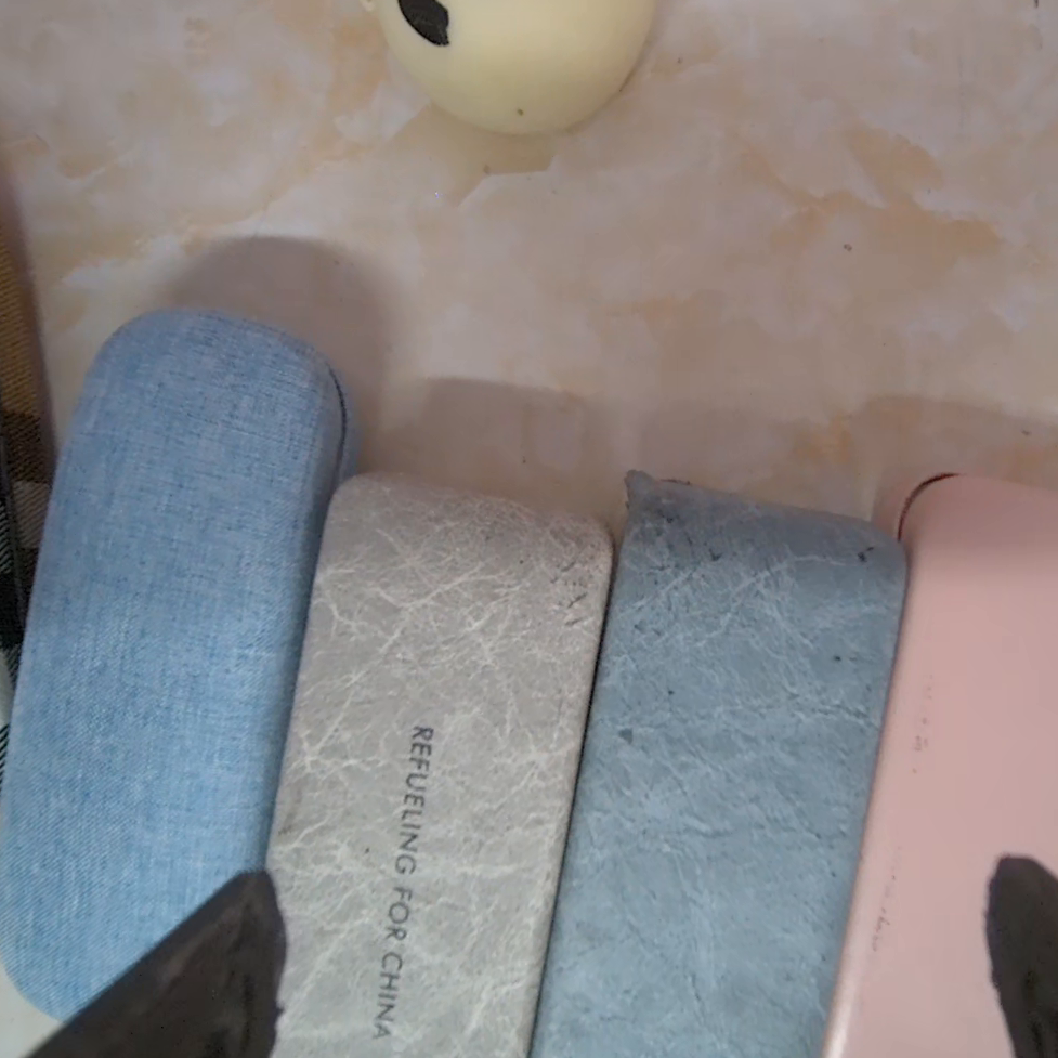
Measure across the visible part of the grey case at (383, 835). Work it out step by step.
Actual size ~ 6.7 cm
Edge pixels: (274, 817), (559, 865)
Size in pixels = sqrt((559 - 274)**2 + (865 - 817)**2) = 289 px
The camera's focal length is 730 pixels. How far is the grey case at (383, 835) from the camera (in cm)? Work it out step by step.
Depth = focal length * actual size / size in pixels = 730 * 6.7 / 289 = 16.9 cm
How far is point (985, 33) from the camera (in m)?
0.207
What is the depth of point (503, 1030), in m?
0.168
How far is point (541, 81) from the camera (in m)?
0.177
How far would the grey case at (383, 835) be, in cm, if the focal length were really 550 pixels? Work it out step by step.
Depth = focal length * actual size / size in pixels = 550 * 6.7 / 289 = 12.8 cm
